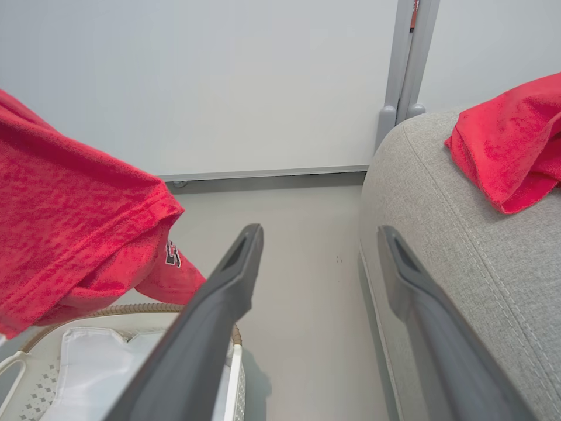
- Between the spot at pixel [460, 351] and the spot at pixel [375, 212], which is at greater depth?
- the spot at pixel [375, 212]
- Between the spot at pixel [498, 337] and the spot at pixel [41, 40], which is at greater depth?
- the spot at pixel [41, 40]
- Between the spot at pixel [45, 396] and the spot at pixel [201, 110], which is at greater depth?
- the spot at pixel [201, 110]
- In the actual world, the spot at pixel [498, 337] is how far from the spot at pixel [375, 212] in meters?
- 0.227m
- From this vantage point, how far off is the spot at pixel [10, 66] in meters?
- 0.608m
- distance from the spot at pixel [201, 110] to the spot at pixel [41, 40] in meters?
- 0.317m
